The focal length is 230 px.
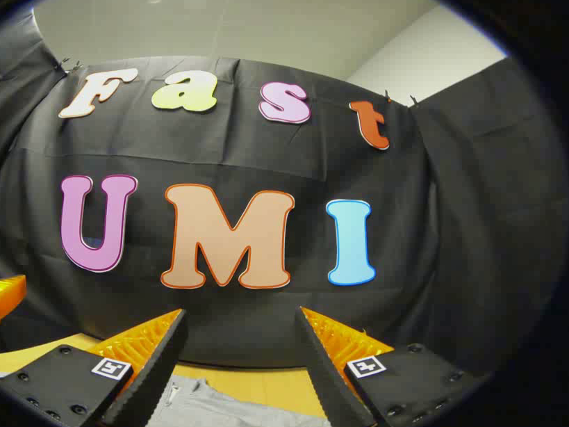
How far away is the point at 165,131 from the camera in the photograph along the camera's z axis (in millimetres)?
589

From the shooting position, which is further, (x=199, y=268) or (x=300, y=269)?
(x=300, y=269)

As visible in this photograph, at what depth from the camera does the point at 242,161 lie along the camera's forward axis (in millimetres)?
652

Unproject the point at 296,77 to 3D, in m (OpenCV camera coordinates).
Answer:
(0.091, -0.711, 0.858)

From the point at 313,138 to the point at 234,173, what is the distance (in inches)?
13.41

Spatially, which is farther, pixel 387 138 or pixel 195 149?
pixel 387 138

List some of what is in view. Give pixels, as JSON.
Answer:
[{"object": "yellow table", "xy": [274, 387]}]

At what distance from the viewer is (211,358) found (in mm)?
513

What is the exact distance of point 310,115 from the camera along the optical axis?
80.1cm

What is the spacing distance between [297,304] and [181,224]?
1.366 feet

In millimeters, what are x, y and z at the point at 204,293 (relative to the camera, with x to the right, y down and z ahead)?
(-210, 249, 544)

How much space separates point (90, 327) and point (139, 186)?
583 mm

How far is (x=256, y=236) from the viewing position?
2.015 feet

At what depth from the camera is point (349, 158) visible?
791 millimetres

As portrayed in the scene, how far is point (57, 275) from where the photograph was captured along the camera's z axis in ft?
1.304

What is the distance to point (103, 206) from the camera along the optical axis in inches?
18.93

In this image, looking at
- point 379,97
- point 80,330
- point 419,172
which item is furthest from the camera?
point 379,97

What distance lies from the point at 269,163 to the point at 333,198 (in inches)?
9.76
